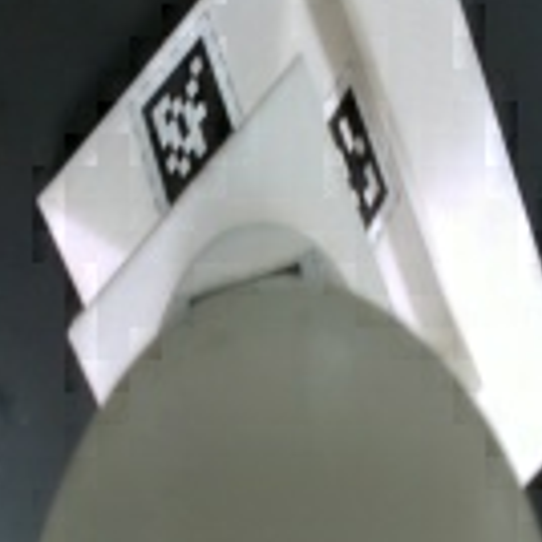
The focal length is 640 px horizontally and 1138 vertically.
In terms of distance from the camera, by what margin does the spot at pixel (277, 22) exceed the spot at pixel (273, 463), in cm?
9.6 cm
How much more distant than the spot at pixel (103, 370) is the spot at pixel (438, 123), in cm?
2.8 cm
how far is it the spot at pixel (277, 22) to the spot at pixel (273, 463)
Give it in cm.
10.7 cm
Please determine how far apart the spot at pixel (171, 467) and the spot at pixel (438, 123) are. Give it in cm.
10.7 cm
